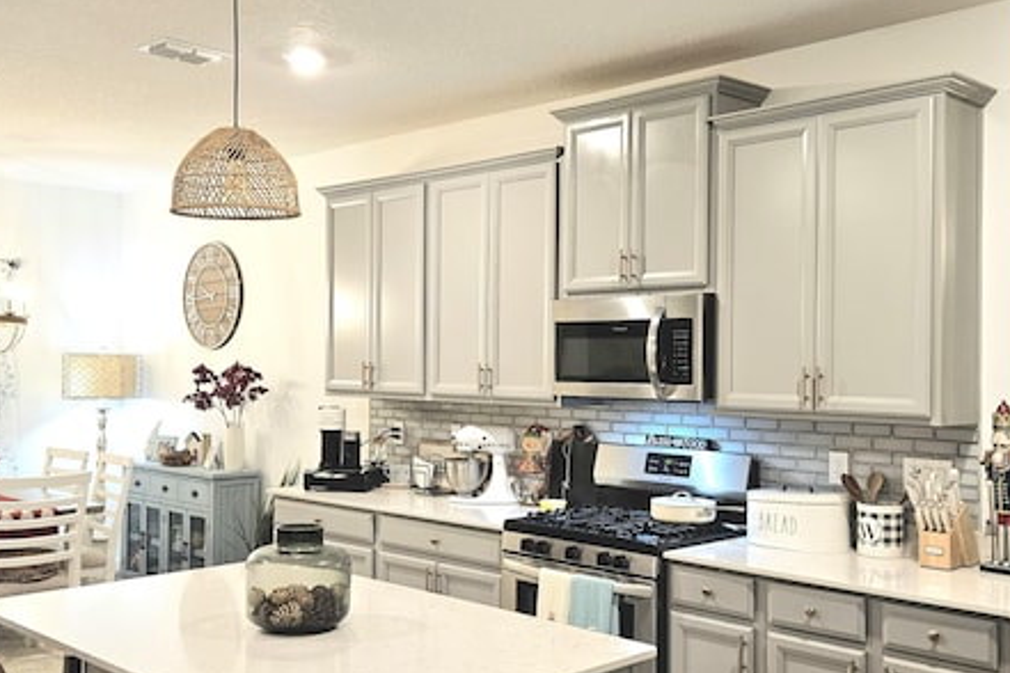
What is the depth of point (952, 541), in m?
3.49
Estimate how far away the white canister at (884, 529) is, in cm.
366.6
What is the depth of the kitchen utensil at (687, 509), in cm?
419.9
